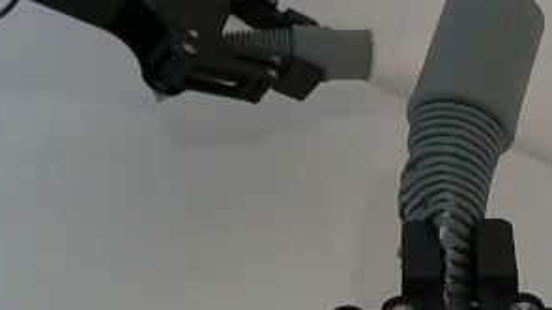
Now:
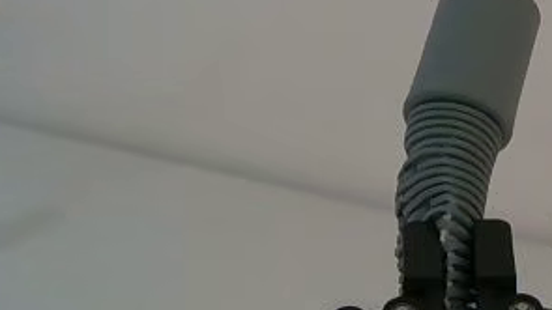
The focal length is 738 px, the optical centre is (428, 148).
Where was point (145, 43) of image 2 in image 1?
out of view
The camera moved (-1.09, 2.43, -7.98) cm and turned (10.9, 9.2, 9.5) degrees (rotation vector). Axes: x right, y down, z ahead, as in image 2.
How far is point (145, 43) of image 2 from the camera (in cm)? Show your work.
In image 1: out of view, so can't triangulate
Depth ≈ 48.3 cm
